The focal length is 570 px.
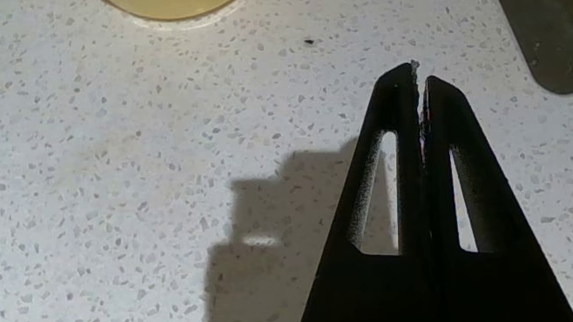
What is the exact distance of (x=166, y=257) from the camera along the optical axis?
27.0 cm

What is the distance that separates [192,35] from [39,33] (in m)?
0.083

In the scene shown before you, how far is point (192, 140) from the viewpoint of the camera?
294 mm

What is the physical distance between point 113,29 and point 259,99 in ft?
0.313

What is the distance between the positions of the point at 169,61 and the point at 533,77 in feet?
0.648

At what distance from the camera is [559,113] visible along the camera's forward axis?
0.278 meters

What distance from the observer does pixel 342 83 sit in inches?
11.79

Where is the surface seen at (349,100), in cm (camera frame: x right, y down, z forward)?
(3.4, -3.2, 29.5)

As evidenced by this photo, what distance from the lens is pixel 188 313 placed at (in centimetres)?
26.0

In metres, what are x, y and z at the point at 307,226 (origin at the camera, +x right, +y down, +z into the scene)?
(0.011, 0.030, 0.269)

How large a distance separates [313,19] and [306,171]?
93 mm

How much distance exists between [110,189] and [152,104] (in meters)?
0.049

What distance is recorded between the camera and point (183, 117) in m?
0.300

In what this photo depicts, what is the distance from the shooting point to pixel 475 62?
0.967ft

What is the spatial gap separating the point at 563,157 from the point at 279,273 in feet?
0.491

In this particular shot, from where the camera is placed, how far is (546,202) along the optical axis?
0.857ft

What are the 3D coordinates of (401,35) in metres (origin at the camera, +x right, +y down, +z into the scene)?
(0.065, -0.070, 0.307)

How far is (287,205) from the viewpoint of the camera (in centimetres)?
27.4
